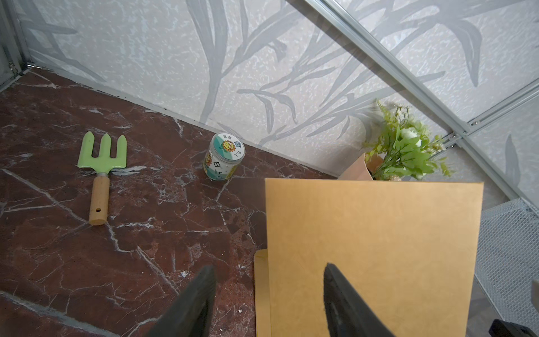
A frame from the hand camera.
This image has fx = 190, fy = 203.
Query: Which direction, right or left, would a robot push the small labelled jar to get it to the green hand rake?
Result: left
Query: Is the small labelled jar slimmer than 15 cm?
Result: yep
